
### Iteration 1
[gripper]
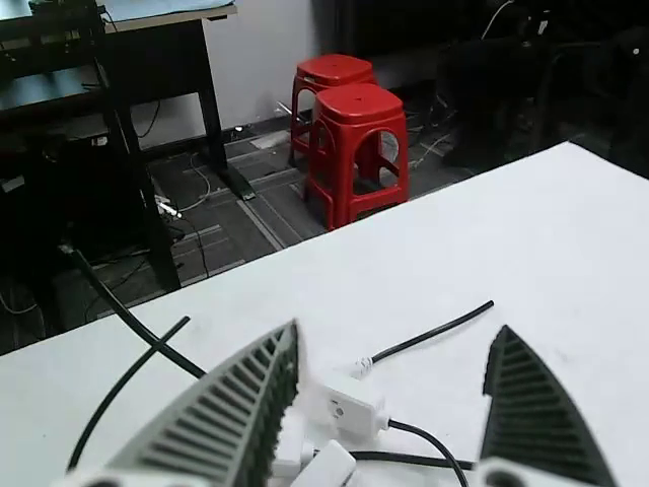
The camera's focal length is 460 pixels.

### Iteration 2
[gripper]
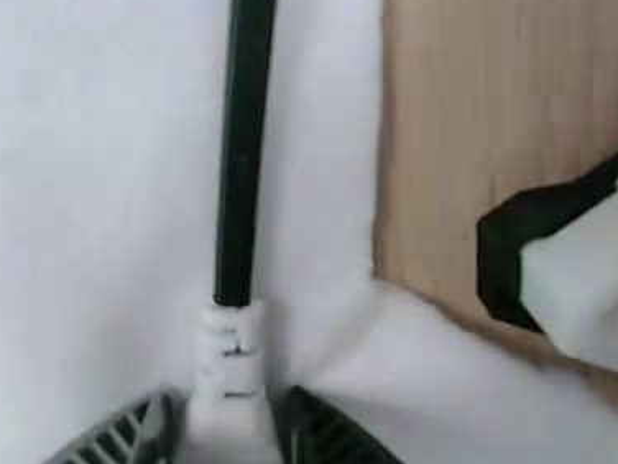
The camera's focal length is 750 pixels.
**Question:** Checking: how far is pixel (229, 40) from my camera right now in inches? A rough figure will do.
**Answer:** 4

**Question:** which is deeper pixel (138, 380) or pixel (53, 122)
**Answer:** pixel (138, 380)

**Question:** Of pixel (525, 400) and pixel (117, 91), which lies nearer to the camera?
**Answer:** pixel (117, 91)

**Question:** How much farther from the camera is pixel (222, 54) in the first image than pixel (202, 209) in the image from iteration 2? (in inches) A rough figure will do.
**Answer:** 50

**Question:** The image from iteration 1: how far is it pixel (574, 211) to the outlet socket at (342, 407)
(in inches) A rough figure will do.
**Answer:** 12

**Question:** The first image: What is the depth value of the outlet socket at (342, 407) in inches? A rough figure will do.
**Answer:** 11

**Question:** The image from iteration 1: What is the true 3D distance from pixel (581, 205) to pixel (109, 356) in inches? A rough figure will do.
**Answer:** 17

